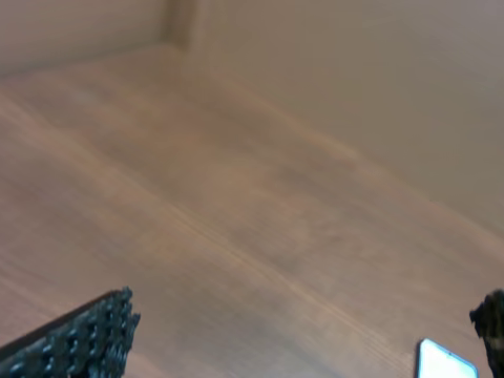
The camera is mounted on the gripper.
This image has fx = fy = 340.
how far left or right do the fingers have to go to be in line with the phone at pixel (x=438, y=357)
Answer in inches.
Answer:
right: 6.7
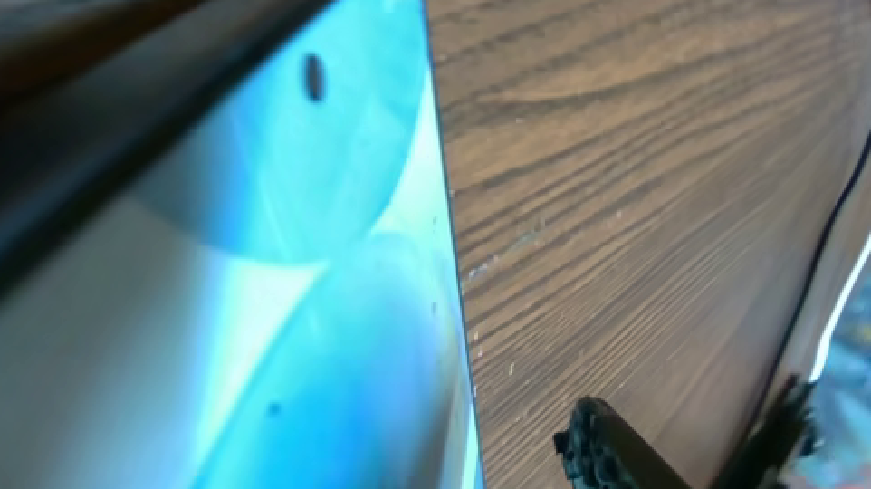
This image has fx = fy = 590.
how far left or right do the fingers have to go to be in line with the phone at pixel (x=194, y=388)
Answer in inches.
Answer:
left: 0.9
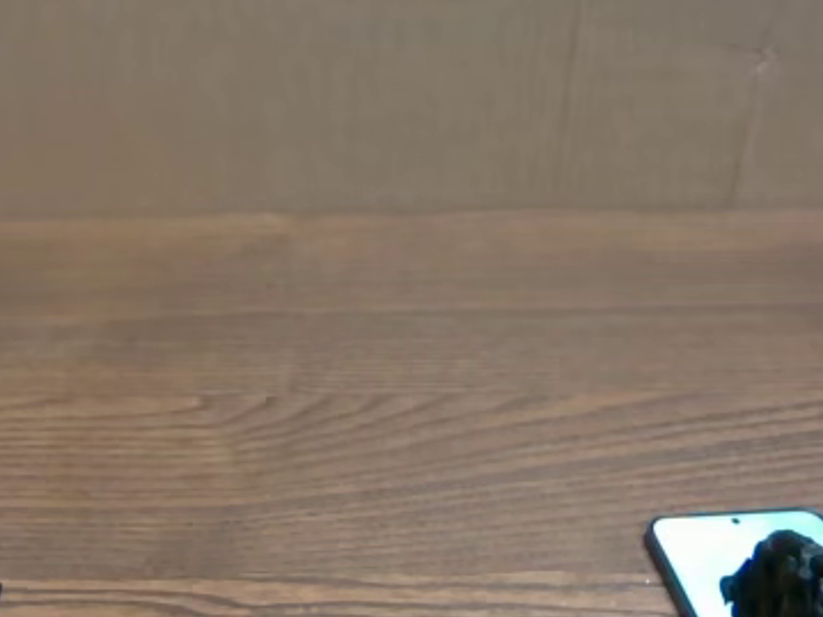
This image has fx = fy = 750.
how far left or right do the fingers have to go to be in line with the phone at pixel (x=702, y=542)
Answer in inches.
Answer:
right: 5.8
